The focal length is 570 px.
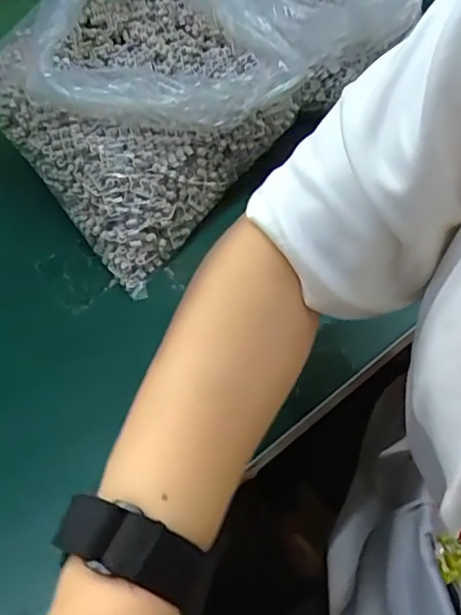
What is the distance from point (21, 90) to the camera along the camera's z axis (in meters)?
0.473

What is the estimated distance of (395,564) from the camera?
0.418 meters

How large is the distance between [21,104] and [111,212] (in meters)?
0.124

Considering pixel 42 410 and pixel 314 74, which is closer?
pixel 42 410

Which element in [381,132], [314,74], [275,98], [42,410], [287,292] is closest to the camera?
[381,132]

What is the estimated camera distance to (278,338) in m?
0.272

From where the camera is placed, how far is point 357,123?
0.816 feet

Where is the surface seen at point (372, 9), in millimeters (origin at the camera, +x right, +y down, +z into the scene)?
(134, -281, 529)

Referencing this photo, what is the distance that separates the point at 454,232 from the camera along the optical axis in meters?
0.256

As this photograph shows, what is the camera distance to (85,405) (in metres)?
0.443

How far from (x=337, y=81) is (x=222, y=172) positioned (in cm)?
15.8

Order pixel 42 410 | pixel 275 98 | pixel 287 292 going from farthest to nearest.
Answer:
pixel 275 98, pixel 42 410, pixel 287 292

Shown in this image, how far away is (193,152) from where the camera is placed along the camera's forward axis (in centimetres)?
48.3

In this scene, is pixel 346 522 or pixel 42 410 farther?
pixel 346 522

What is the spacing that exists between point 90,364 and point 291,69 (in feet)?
1.009

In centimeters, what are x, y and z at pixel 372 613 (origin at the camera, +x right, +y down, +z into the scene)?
(10.3, 22.2, 42.9)

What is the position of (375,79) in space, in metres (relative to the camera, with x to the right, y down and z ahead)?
(0.065, -0.102, 0.252)

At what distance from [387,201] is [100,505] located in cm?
17.4

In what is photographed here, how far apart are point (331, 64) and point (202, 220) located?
0.657 feet

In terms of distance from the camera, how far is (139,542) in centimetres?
21.8

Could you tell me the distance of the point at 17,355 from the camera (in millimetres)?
453

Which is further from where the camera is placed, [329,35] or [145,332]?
[329,35]

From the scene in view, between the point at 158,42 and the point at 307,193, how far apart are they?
365 millimetres
